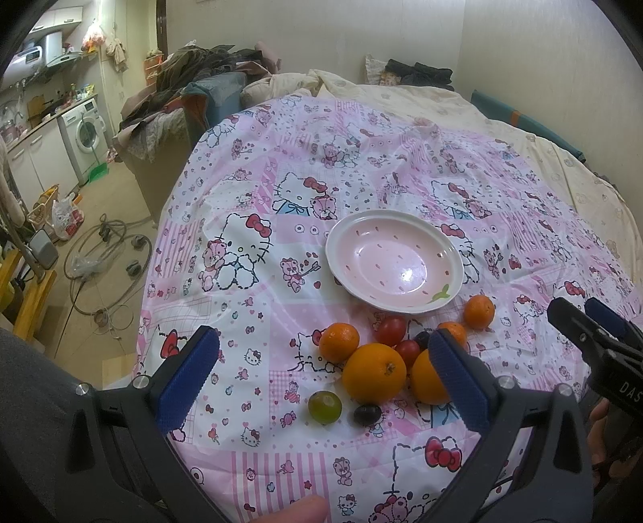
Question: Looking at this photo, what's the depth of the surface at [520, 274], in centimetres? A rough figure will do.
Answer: Roughly 34 centimetres from the viewpoint.

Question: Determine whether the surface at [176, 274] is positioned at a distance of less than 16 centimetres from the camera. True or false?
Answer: False

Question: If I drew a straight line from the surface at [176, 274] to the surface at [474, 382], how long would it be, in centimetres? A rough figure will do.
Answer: About 36 centimetres.

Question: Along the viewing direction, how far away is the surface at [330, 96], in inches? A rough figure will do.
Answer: 32 inches or so.

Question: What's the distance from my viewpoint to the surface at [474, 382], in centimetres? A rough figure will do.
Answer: 6 centimetres or so.

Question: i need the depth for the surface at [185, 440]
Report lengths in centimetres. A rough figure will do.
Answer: About 15 centimetres.

